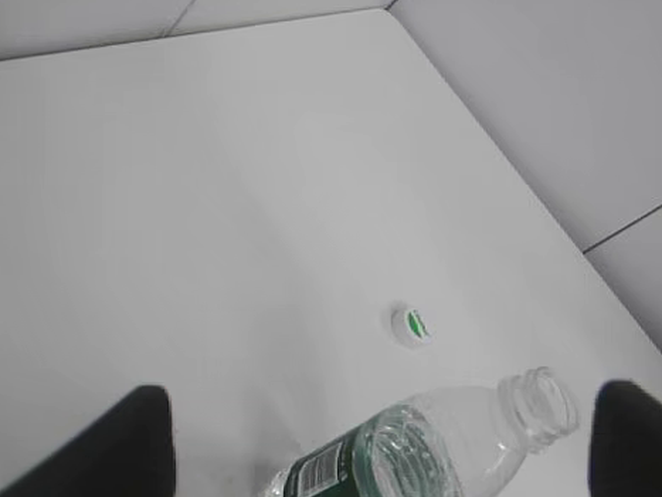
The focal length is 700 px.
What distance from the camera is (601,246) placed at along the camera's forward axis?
853mm

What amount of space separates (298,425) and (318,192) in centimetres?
20.6

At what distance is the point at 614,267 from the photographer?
0.857 m

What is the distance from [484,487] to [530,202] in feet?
1.937

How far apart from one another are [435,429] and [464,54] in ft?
2.113

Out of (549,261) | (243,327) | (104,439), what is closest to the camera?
(104,439)

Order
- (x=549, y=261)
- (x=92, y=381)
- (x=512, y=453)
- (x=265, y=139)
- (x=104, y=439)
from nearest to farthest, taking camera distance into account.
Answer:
(x=104, y=439), (x=512, y=453), (x=92, y=381), (x=265, y=139), (x=549, y=261)

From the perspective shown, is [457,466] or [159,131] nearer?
[457,466]

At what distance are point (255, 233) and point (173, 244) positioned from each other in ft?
0.231

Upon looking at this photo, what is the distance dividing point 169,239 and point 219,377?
0.093 metres

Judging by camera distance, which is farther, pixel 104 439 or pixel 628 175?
pixel 628 175

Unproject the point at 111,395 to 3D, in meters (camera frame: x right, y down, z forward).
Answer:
(-0.112, 0.075, 0.368)

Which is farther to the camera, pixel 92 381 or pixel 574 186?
pixel 574 186

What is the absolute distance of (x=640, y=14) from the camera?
28.80 inches

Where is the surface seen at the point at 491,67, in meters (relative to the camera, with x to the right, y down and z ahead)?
(0.196, -0.221, 0.840)

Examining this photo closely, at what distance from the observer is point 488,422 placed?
0.978 ft

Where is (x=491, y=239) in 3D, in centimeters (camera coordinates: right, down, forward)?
(16.8, -1.0, 72.3)

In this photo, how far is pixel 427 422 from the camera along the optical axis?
0.306 metres

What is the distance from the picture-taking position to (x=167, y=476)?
113 millimetres

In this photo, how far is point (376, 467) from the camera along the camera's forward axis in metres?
0.311

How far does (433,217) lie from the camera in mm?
670

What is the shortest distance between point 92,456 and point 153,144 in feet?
1.334

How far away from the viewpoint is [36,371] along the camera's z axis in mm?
351
